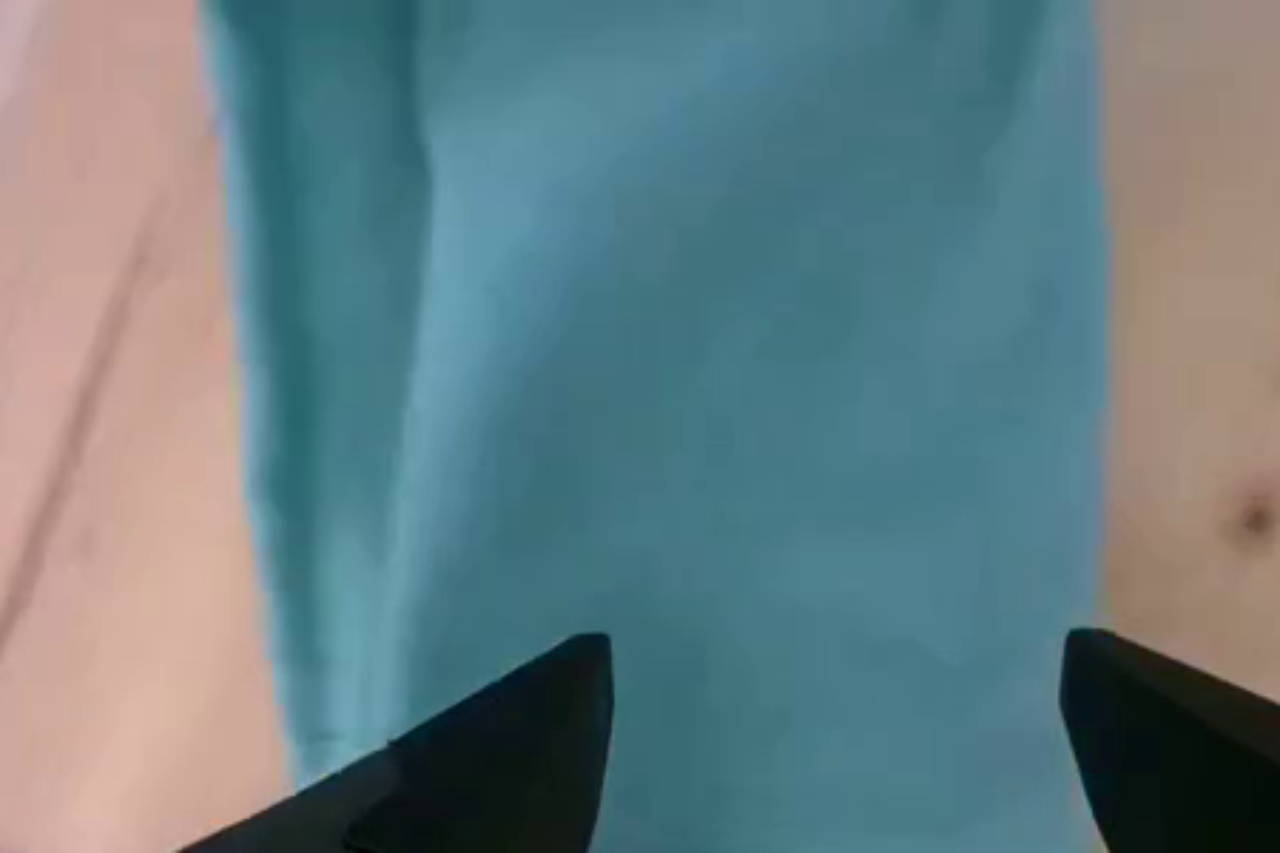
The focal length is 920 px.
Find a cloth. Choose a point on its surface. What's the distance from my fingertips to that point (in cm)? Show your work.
Where the fingertips would meet: pixel (844, 682), depth ≈ 11.0 cm
Cloth: pixel (672, 243), depth ≈ 17.0 cm
Ahead = object depth - fingertip depth = 17.0 - 11.0 = 6.0 cm
Right of the fingertips ≈ -2.6 cm
Down from the fingertips ≈ -7.0 cm
Distance = √(ahead² + right² + down²) = √(6.0² + (-2.6)² + (-7.0)²) = 9.6 cm
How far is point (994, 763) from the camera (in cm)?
16.7
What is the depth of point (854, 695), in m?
0.170
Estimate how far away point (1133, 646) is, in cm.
10.0
